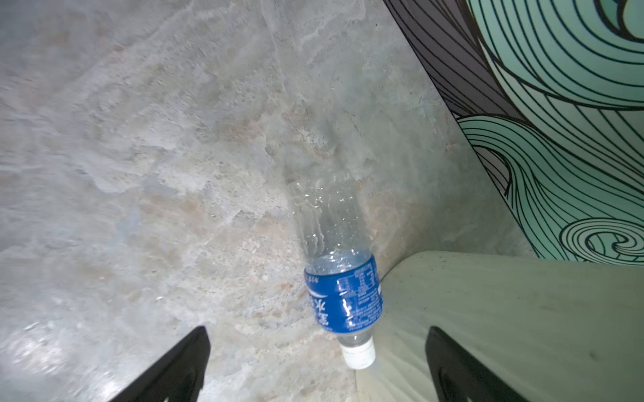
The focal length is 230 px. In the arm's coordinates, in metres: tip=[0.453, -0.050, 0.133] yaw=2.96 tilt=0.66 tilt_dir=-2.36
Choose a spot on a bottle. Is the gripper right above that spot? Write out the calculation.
Bottle: pixel (340, 275)
Going straight down, the gripper lands at: (260, 274)
Offset right in the picture ≈ 0.050 m
Offset up in the picture ≈ 0.007 m
Picture right, in the arm's axes = (cos(yaw), sin(yaw)) = (cos(2.96), sin(2.96)) = (-0.984, 0.181)
Picture up, in the arm's axes = (-sin(yaw), cos(yaw)) = (-0.181, -0.984)
Move = offset right × picture right + offset up × picture up = 0.050 × (-0.984, 0.181) + 0.007 × (-0.181, -0.984) = (-0.050, 0.002) m
Goal = tip + move = (0.453, -0.050) + (-0.050, 0.002) = (0.403, -0.048) m
Length of the move = √((-0.050)² + 0.002²) = 0.050 m
Lined up (within 0.02 m)? 0.050 ≥ 0.02, so no
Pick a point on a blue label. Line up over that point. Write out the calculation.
Blue label: pixel (345, 296)
Going straight down, the gripper lands at: (260, 274)
Offset right in the picture ≈ 0.053 m
Offset up in the picture ≈ -0.008 m
Picture right, in the arm's axes = (cos(yaw), sin(yaw)) = (cos(2.96), sin(2.96)) = (-0.984, 0.181)
Picture up, in the arm's axes = (-sin(yaw), cos(yaw)) = (-0.181, -0.984)
Move = offset right × picture right + offset up × picture up = 0.053 × (-0.984, 0.181) + (-0.008) × (-0.181, -0.984) = (-0.051, 0.017) m
Goal = tip + move = (0.453, -0.050) + (-0.051, 0.017) = (0.402, -0.033) m
Length of the move = √((-0.051)² + 0.017²) = 0.054 m
Lined up to begin with (within 0.02 m)? 0.054 ≥ 0.02, so no
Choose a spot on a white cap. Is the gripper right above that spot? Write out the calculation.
White cap: pixel (359, 355)
Going straight down, the gripper lands at: (260, 274)
Offset right in the picture ≈ 0.075 m
Offset up in the picture ≈ -0.061 m
Picture right, in the arm's axes = (cos(yaw), sin(yaw)) = (cos(2.96), sin(2.96)) = (-0.984, 0.181)
Picture up, in the arm's axes = (-sin(yaw), cos(yaw)) = (-0.181, -0.984)
Move = offset right × picture right + offset up × picture up = 0.075 × (-0.984, 0.181) + (-0.061) × (-0.181, -0.984) = (-0.063, 0.074) m
Goal = tip + move = (0.453, -0.050) + (-0.063, 0.074) = (0.390, 0.024) m
Length of the move = √((-0.063)² + 0.074²) = 0.097 m
Lined up (within 0.02 m)? 0.097 ≥ 0.02, so no
